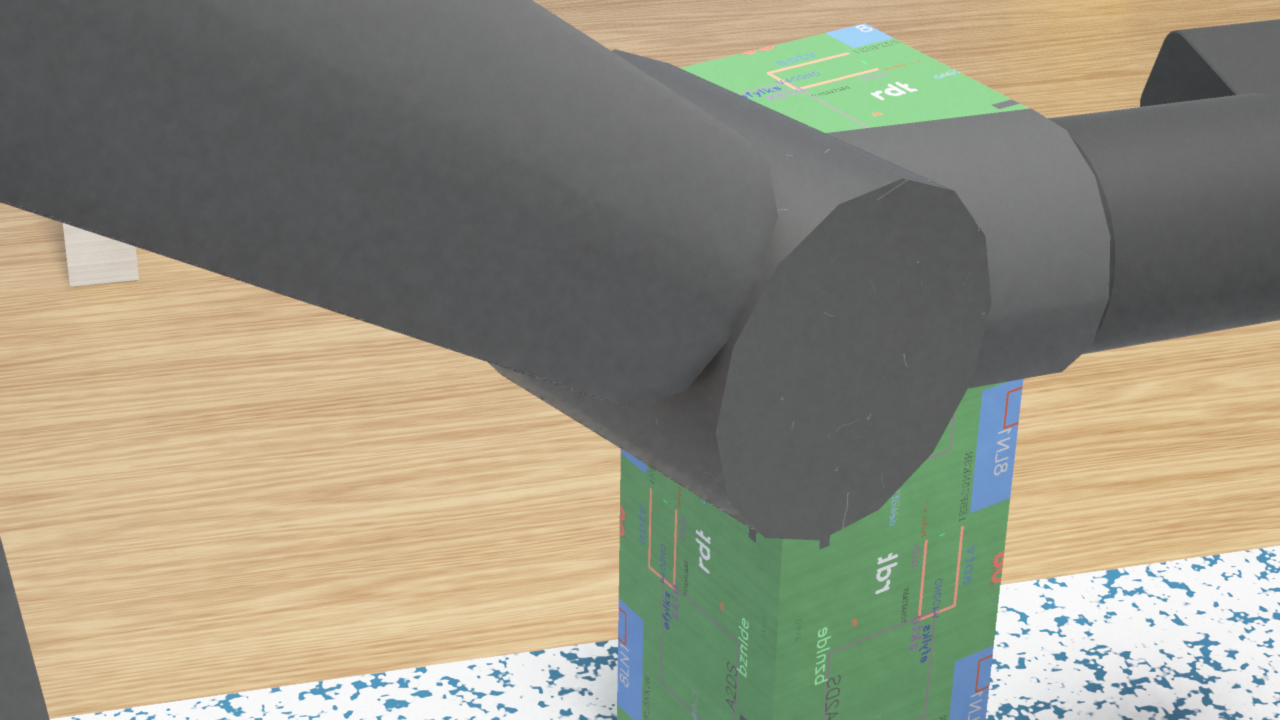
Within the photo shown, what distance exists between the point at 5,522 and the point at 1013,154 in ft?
6.61

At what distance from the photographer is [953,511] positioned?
0.57m

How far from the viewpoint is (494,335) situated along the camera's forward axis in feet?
1.14

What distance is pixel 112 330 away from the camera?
2667mm

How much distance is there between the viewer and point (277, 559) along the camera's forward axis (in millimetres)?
2281

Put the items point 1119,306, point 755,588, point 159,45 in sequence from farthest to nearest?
point 755,588, point 1119,306, point 159,45

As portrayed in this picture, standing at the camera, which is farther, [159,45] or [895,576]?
[895,576]

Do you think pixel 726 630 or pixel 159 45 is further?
pixel 726 630

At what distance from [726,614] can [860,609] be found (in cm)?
3.2

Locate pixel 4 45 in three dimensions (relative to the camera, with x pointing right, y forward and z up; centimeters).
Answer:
(-6.1, 22.9, 3.0)

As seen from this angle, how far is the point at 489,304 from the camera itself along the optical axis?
33.3 cm

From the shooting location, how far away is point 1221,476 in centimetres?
243.8

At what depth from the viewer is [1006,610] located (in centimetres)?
71.8

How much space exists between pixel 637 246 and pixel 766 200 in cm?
5.0

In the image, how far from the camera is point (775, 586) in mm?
553

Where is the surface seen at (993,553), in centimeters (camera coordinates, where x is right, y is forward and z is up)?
(8.8, 59.1, -4.8)

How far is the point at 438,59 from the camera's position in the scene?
0.963ft

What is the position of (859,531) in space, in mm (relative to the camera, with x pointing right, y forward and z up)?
(51, 559, -40)

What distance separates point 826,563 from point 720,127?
0.18 meters

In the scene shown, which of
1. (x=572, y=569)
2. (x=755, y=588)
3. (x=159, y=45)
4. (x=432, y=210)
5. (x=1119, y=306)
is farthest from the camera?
(x=572, y=569)

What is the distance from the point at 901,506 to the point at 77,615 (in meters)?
1.75

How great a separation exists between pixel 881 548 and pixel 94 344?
217.7 cm

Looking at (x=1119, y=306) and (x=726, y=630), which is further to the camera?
(x=726, y=630)
